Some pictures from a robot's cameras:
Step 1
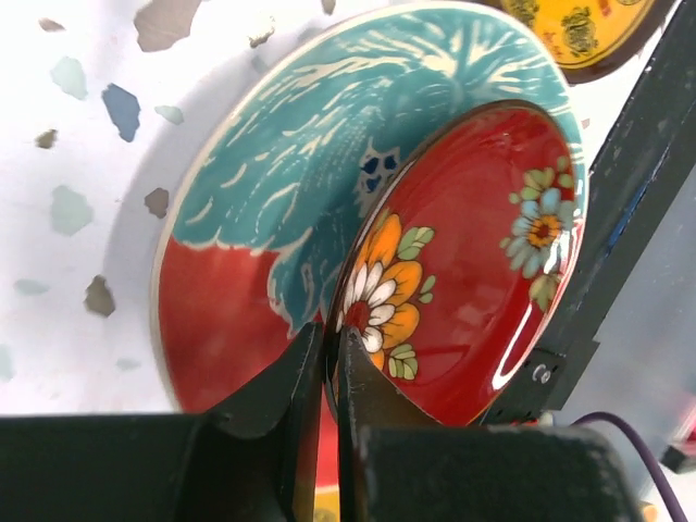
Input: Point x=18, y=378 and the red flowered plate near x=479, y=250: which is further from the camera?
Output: The red flowered plate near x=479, y=250.
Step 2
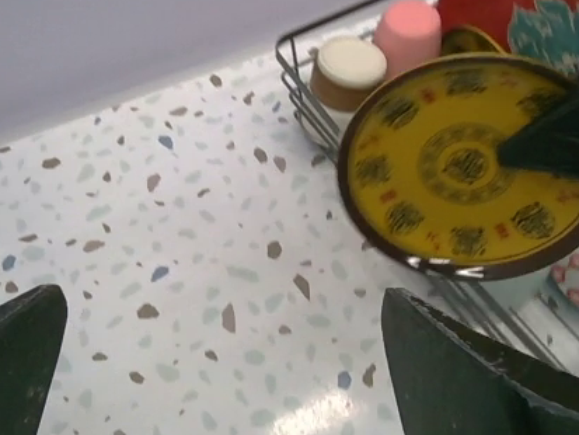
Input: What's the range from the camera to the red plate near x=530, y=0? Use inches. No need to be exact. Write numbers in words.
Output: Nineteen inches.
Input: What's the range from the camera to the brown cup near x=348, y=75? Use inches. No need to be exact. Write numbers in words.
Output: Nineteen inches.
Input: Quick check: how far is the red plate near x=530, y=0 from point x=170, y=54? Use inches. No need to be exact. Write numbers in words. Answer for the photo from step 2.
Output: Fifteen inches.
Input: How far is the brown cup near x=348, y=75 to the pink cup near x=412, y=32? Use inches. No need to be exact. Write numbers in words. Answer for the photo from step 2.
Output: Three inches.
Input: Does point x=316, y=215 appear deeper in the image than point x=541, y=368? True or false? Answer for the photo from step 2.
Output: True.
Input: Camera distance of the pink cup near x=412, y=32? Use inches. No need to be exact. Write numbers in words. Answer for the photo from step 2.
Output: Twenty inches.
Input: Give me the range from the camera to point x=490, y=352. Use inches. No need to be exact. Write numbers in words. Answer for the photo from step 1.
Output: Eight inches.
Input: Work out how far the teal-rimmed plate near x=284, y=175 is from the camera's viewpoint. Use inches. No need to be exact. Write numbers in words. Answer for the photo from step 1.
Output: Six inches.
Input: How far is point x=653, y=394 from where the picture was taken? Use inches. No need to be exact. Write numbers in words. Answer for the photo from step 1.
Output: Nineteen inches.
